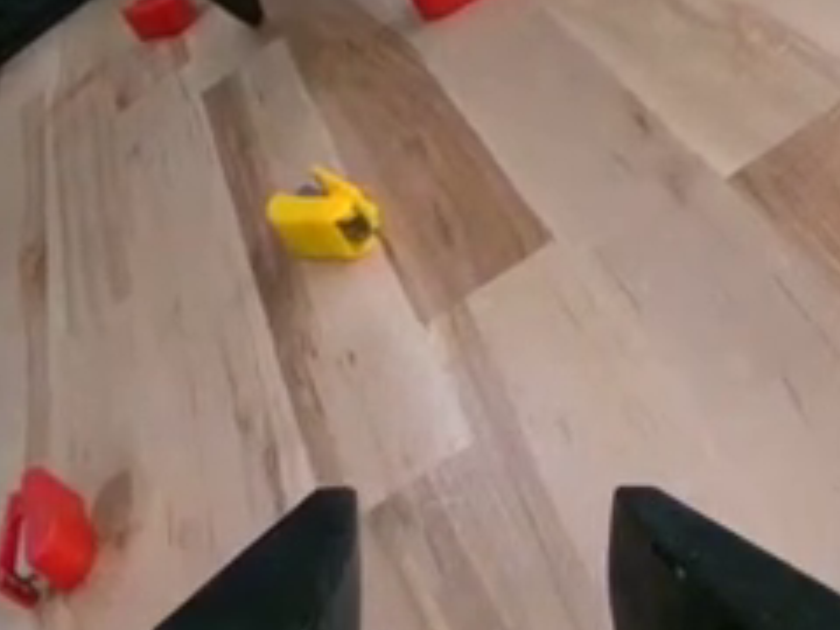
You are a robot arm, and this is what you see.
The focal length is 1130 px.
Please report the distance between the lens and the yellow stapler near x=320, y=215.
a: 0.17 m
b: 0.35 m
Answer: b
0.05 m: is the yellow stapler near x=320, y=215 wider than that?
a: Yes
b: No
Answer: b
